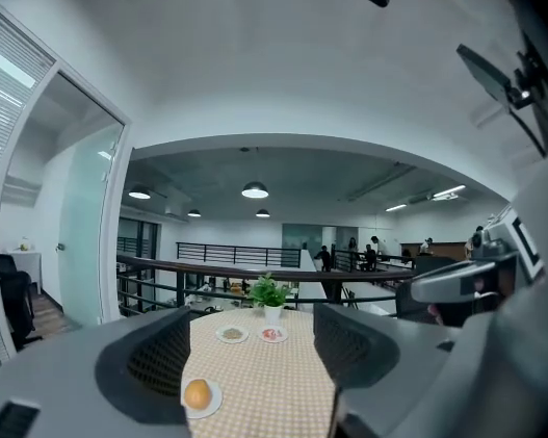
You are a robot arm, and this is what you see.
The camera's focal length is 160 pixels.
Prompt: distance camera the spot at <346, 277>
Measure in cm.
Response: Looks like 119.6 centimetres.

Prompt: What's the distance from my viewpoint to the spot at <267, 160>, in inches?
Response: That's 163.3 inches.

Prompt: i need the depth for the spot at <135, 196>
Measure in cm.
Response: It's roughly 284.2 centimetres from the lens.

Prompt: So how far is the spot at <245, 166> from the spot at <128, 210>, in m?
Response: Straight line: 3.964 metres.

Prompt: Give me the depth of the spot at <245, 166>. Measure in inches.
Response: That's 172.9 inches.

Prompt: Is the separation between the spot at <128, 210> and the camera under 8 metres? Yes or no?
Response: yes

